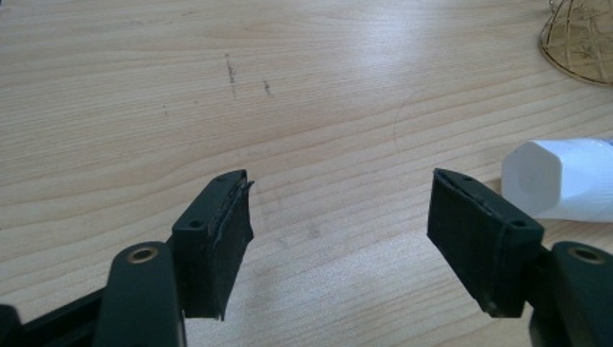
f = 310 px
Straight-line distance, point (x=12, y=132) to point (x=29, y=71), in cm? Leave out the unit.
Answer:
5.2
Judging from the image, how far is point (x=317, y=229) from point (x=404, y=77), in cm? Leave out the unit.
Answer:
12.5
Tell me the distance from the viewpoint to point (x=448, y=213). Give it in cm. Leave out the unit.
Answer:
9.1
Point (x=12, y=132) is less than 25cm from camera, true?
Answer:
yes
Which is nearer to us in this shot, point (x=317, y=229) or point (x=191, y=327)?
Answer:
point (x=191, y=327)
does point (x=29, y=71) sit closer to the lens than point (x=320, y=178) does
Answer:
no
